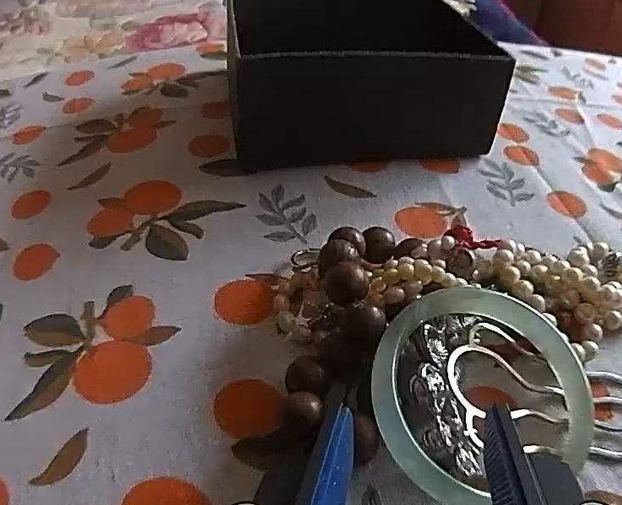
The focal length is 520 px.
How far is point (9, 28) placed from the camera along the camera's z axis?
1066mm

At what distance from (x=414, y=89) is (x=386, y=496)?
0.167 meters

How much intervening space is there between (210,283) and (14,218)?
110mm

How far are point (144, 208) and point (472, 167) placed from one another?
6.21 inches

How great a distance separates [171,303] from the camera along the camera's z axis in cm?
18.1

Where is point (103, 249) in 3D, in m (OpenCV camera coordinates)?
(-0.085, -0.002, 0.200)

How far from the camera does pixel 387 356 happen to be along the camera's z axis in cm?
13.7

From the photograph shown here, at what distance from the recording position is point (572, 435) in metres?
0.133

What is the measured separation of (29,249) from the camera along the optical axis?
200mm

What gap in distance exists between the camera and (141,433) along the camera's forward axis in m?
0.144

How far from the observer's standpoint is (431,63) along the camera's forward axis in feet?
0.693

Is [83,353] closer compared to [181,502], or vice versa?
[181,502]

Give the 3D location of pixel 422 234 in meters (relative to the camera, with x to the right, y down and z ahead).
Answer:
(0.046, -0.007, 0.211)

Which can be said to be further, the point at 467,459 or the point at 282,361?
the point at 282,361

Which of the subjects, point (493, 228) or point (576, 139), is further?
point (576, 139)

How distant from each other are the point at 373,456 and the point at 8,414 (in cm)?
12.0

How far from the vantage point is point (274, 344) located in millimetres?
170
